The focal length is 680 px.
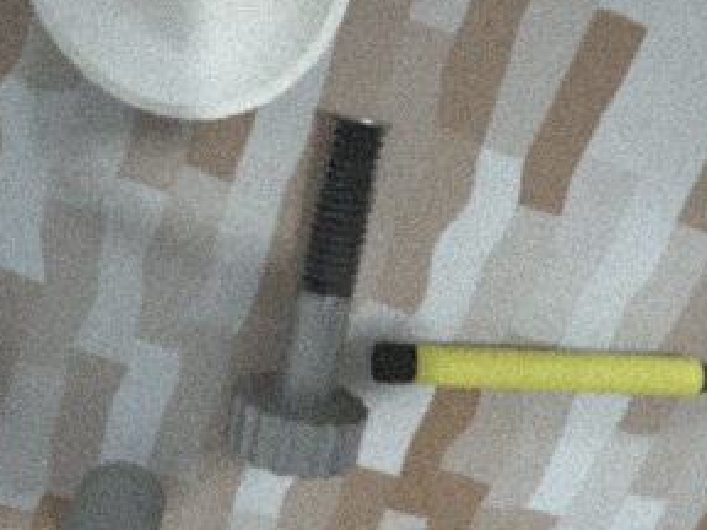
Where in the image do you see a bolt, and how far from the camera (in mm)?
(322, 300), 171 mm

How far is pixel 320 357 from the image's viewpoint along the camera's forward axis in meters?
0.173

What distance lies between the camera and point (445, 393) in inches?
8.23

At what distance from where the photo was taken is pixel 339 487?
8.29 inches

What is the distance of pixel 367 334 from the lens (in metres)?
0.202

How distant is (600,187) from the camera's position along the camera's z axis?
20.3cm

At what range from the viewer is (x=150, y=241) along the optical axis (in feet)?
0.620

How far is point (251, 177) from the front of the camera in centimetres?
18.9

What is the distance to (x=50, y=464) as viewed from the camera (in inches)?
7.75

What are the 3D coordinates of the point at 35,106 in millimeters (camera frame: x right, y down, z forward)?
(-83, -40, 179)

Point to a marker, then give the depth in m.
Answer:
(546, 371), 0.199 m
